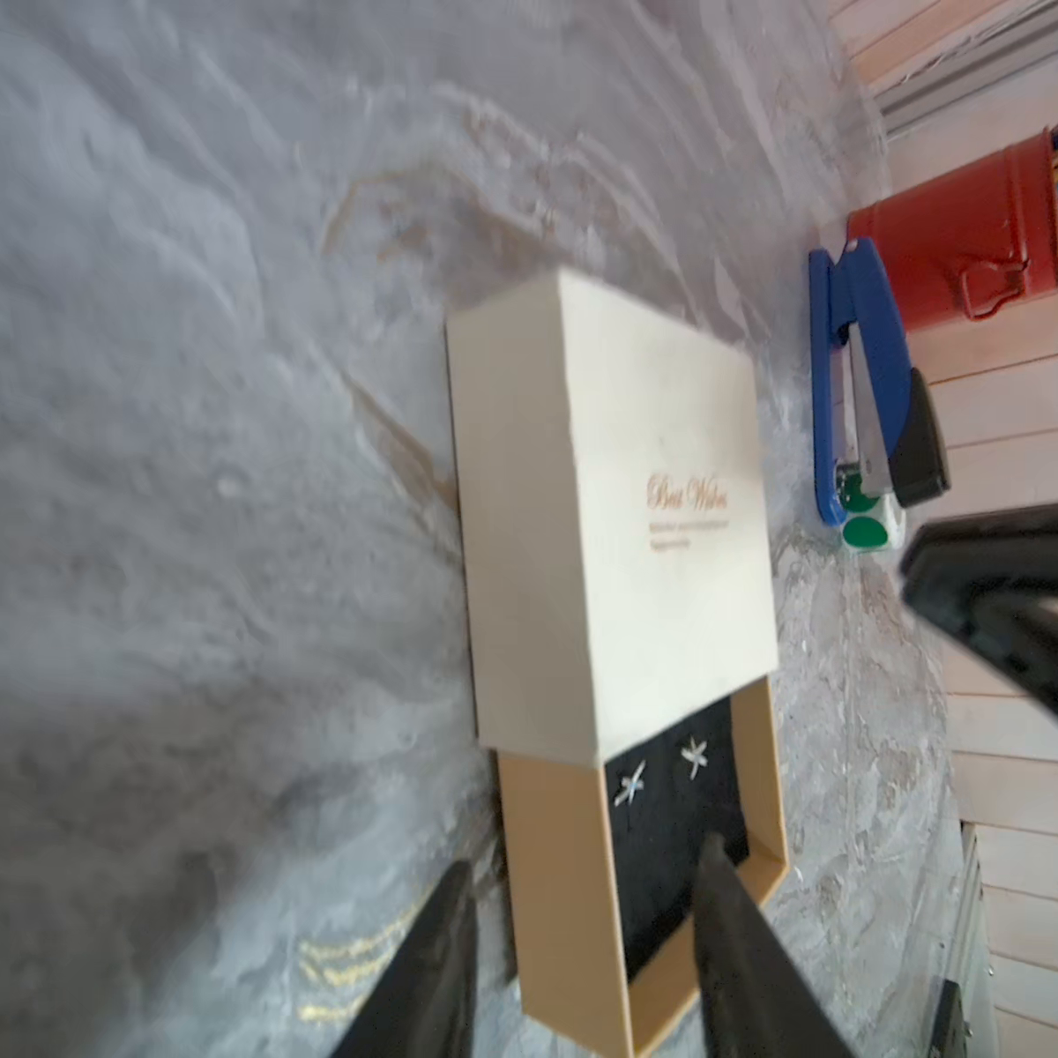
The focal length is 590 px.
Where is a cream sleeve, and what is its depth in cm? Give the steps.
Location: (616, 514)
Endpoints: (595, 280), (631, 744)
Span in the image = √((631 - 595)² + (744 - 280)²) = 465 px
Real span ≈ 9.2 cm
Depth = focal length × real span / span in the image = 590 × 9.2 / 465 = 11.7 cm
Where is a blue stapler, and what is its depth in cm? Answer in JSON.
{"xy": [855, 385], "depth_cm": 33.3}
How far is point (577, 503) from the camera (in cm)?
11.7
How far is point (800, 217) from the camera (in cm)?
34.4
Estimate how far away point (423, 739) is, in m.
0.125
